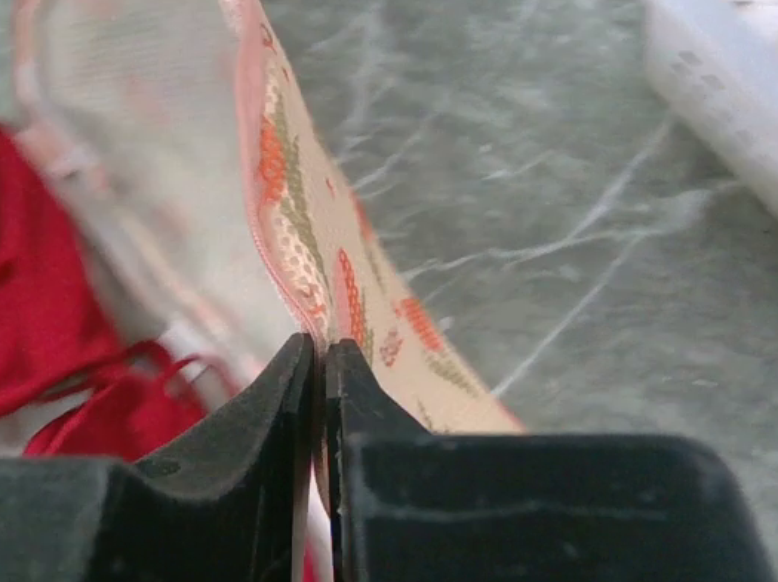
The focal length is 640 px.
Which direction must the laundry bag at 172,145 be moved, horizontally, to be centred in the photograph?
A: right B: left

A

Taking the white basket at 769,91 as the fixed target, in which direction, right or left, must the laundry bag at 172,145 travel within the frame?
A: left B: right

B

Thinking about the laundry bag at 172,145, would the white basket at 769,91 need to go farther away from the camera or closer to the camera to end up in the same spot?
A: farther B: closer

A

